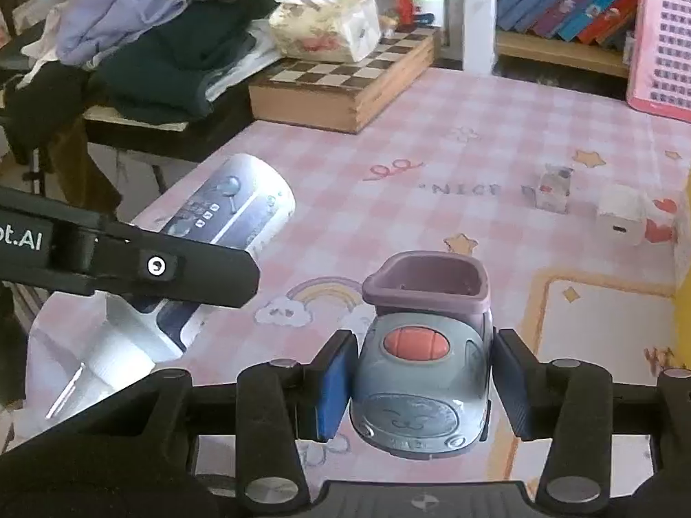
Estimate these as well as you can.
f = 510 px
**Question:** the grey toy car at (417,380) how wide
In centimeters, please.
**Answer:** About 3.3 cm.

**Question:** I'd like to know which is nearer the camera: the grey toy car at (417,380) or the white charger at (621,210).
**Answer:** the grey toy car

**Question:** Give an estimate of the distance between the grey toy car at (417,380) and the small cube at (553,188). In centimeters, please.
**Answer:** Somewhere around 35.2 cm.

